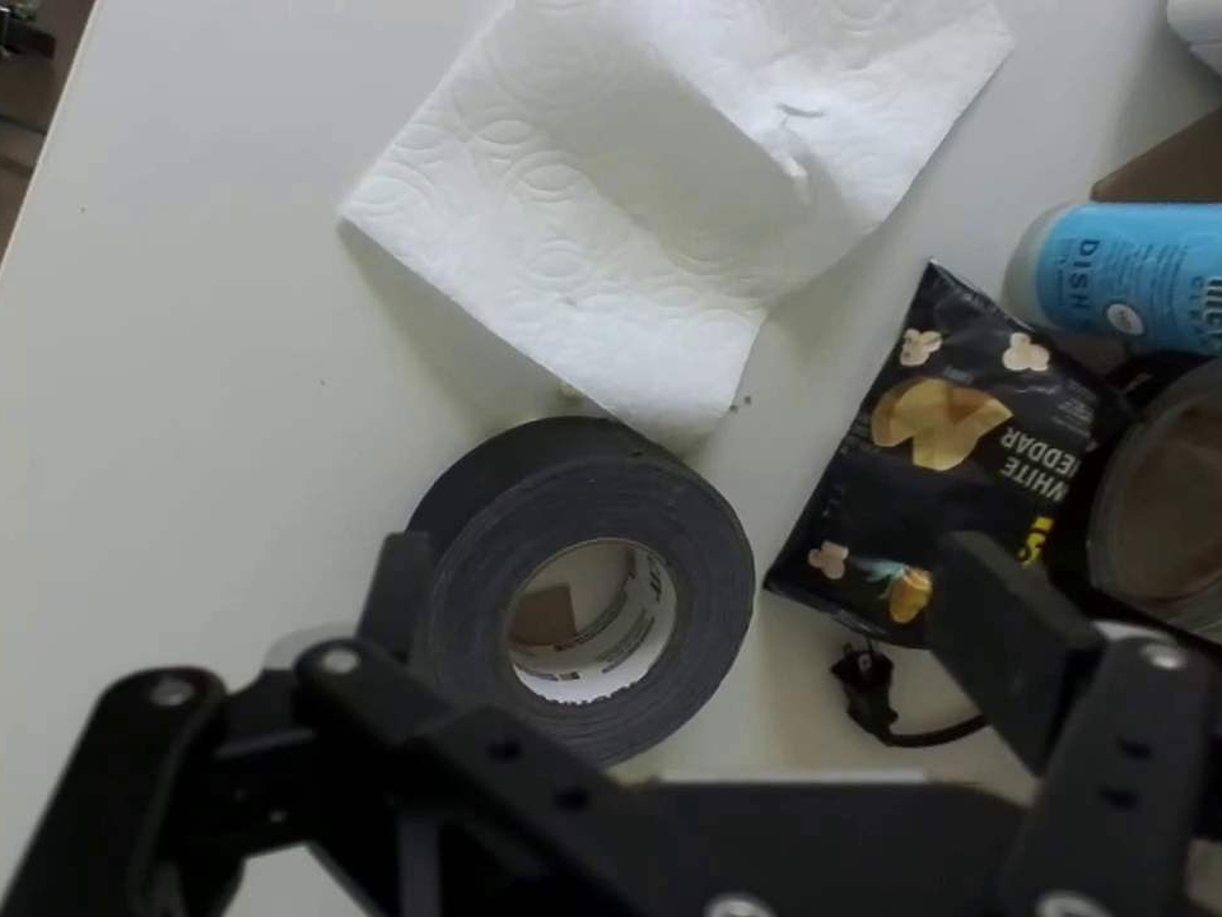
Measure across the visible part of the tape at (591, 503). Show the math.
Real size ≈ 15.7 cm
Opposite edges: (419, 505), (737, 654)
Apparent size = sqrt((737 - 419)^2 + (654 - 505)^2) = 351 px
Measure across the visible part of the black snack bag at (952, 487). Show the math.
Real size ≈ 15.7 cm
Opposite edges: (875, 635), (1034, 331)
Apparent size = sqrt((1034 - 875)^2 + (635 - 331)^2) = 343 px
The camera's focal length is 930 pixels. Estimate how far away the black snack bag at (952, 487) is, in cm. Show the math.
Distance from the camera = focal length * real size / apparent size = 930 * 15.7 / 343 = 42.6 cm
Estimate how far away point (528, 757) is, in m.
0.090
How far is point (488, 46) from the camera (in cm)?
36.6
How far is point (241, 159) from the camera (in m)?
0.356
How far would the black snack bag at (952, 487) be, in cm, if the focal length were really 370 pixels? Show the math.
Distance from the camera = focal length * real size / apparent size = 370 * 15.7 / 343 = 16.9 cm
